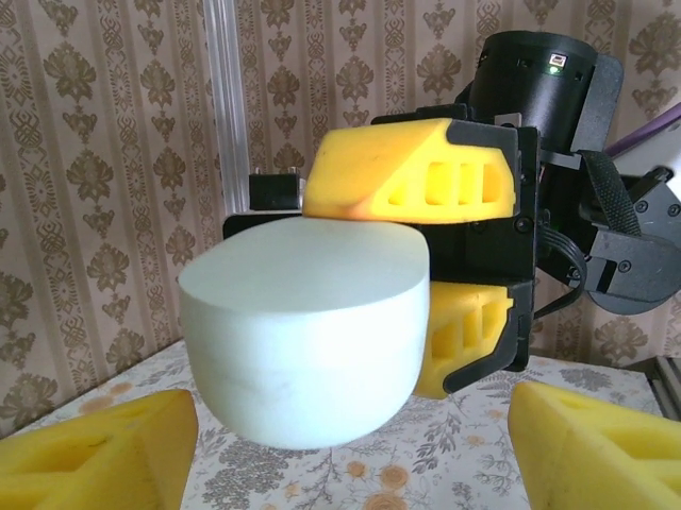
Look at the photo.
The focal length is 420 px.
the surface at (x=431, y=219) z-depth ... 9.8 centimetres
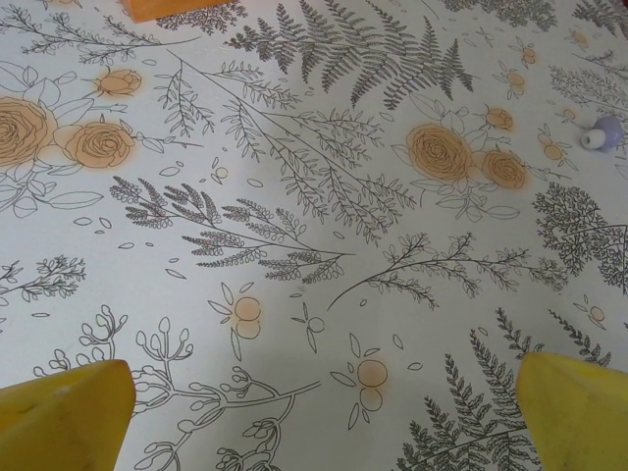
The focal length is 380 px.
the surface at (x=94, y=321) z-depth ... 14.5 centimetres
